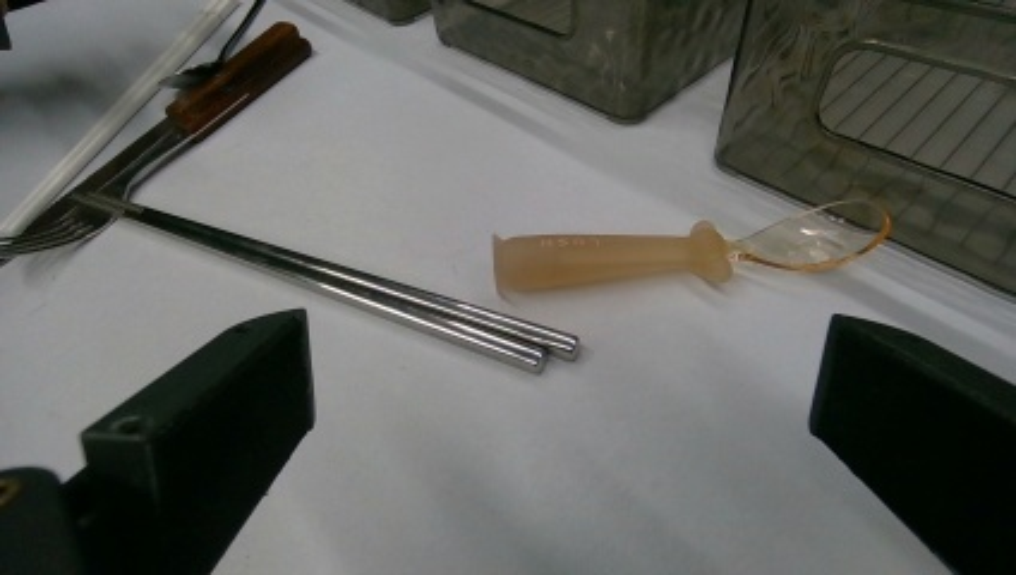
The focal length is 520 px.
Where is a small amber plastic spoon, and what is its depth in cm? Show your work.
Pixel: (815, 240)
Opposite edges: (494, 271), (888, 230)
Span in pixels = sqrt((888 - 494)^2 + (271 - 230)^2) = 396 px
Real span ≈ 13.6 cm
Distance from the camera = focal length * real span / span in pixels = 520 * 13.6 / 396 = 17.9 cm
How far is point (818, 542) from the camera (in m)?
0.12
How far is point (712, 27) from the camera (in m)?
0.24
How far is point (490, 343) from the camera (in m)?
0.17
